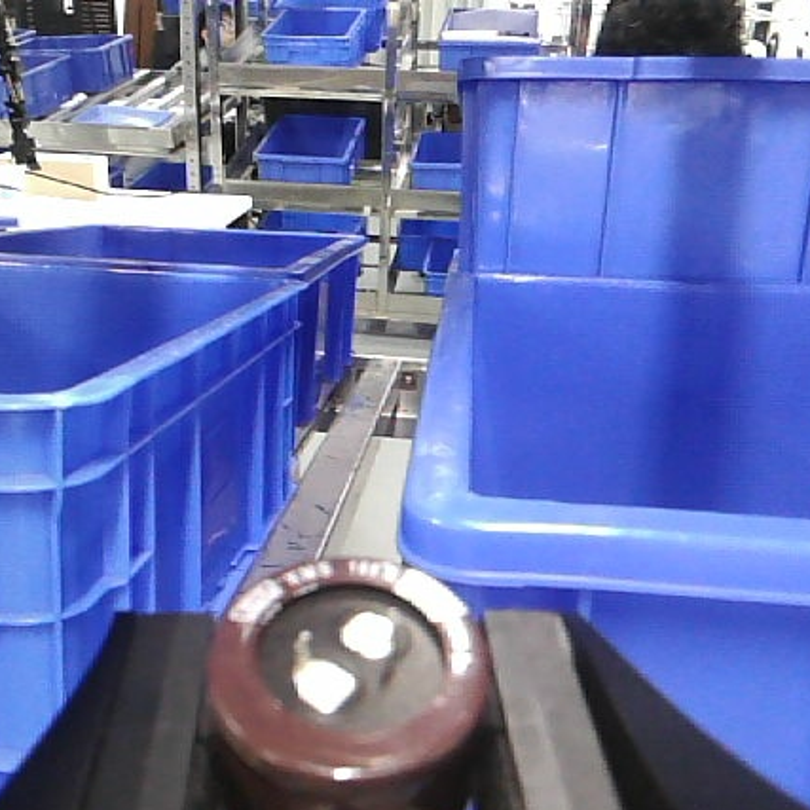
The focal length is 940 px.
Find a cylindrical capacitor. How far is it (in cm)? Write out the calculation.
Location: (348, 662)
Opposite edges: (217, 735), (471, 735)
Size in the image = 471 − 217 = 254 px
Real size ≈ 2.4 cm
Depth = focal length × real size ÷ size in the image = 940 × 2.4 ÷ 254 = 8.9 cm
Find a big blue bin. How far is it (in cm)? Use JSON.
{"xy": [706, 469], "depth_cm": 65.1}
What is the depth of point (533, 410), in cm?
66.0
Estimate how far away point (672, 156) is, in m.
0.620
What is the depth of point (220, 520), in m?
0.510
